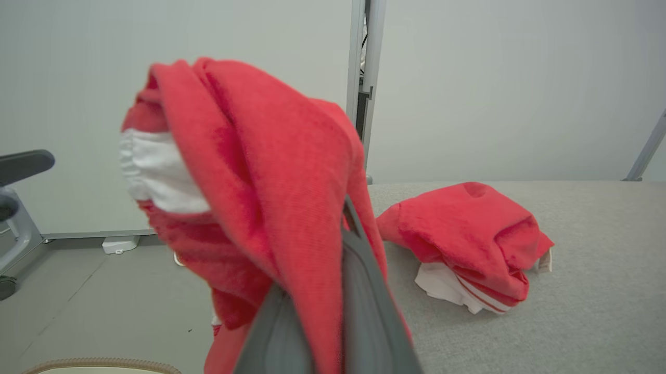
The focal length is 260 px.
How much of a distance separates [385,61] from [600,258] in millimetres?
568

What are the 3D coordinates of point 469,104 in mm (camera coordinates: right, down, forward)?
(397, -233, 714)

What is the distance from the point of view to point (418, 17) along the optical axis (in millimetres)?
597

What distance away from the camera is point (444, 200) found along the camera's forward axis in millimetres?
230

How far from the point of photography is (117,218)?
2.486 ft

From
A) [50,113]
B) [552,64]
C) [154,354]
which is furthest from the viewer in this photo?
[552,64]

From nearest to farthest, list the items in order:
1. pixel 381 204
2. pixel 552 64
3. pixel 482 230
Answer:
pixel 482 230
pixel 381 204
pixel 552 64

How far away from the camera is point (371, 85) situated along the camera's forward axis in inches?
26.34

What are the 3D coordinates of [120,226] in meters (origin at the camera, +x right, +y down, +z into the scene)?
(-0.647, 0.126, 0.773)

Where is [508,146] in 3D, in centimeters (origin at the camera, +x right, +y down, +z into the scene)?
(56.7, -12.7, 79.1)

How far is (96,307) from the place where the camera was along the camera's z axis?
2.069 feet

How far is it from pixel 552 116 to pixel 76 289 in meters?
1.476

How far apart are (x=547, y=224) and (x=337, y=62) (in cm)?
54.6

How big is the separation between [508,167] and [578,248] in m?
0.603

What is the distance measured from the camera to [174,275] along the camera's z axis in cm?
73.4

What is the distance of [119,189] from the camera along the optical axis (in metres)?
0.715

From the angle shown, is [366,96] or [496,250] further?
[366,96]

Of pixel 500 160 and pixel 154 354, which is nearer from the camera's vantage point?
pixel 154 354

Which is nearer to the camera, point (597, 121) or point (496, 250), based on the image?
point (496, 250)

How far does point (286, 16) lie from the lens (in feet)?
1.877

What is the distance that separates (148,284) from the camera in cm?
69.9

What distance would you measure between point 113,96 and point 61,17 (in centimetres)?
18.4

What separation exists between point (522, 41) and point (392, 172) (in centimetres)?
48.6
